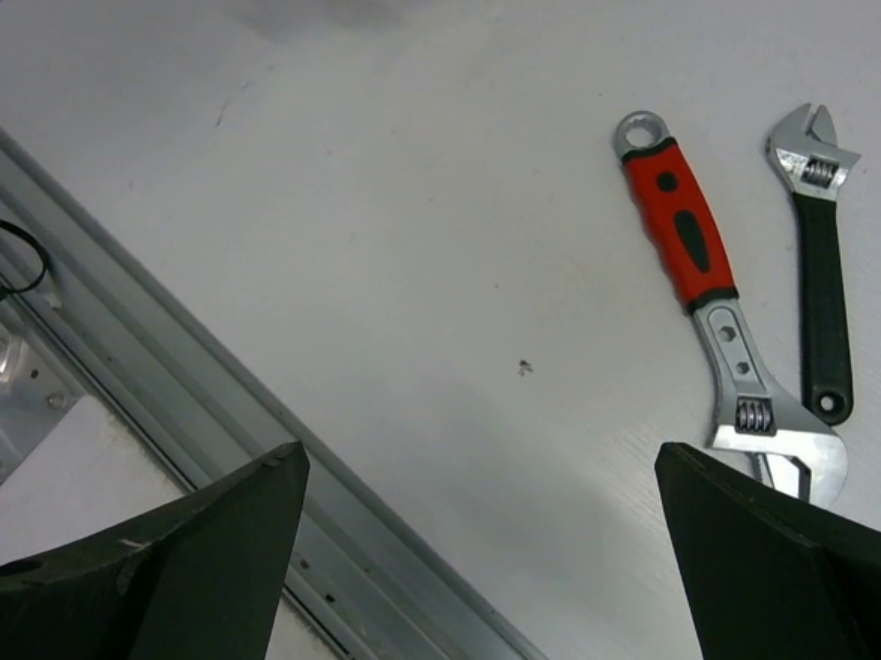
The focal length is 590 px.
1. Is a rightward sweep from the image centre the one that risks meeting the red-handled adjustable wrench @ column 758, row 420?
A. yes
B. no
A
2. Suppose you tipped the photo onto its side so its top edge faced right. Which of the black-handled wrench @ column 805, row 153 or the red-handled adjustable wrench @ column 758, row 420 would sit nearer the left edge?
A. the red-handled adjustable wrench
B. the black-handled wrench
A
3. Should someone behind the camera, looking the same way, grab the black-handled wrench @ column 805, row 153 with their right or left hand to avoid reaching across their body?
A. left
B. right
B
